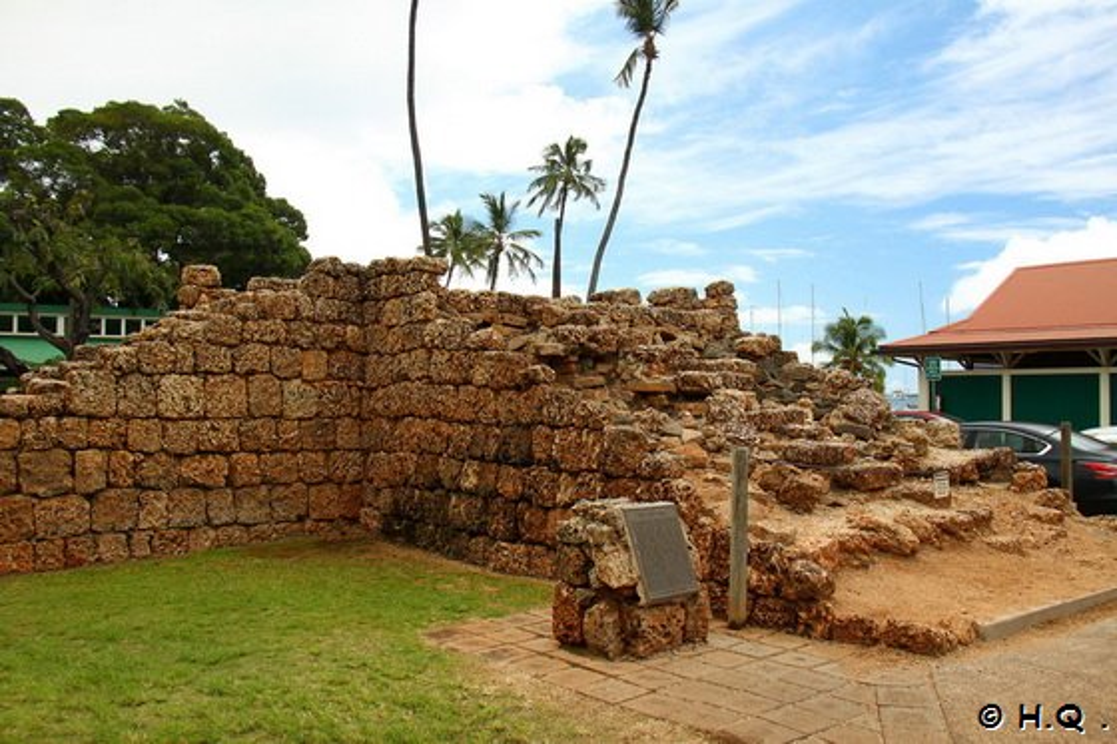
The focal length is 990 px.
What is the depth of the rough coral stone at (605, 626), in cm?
675.4
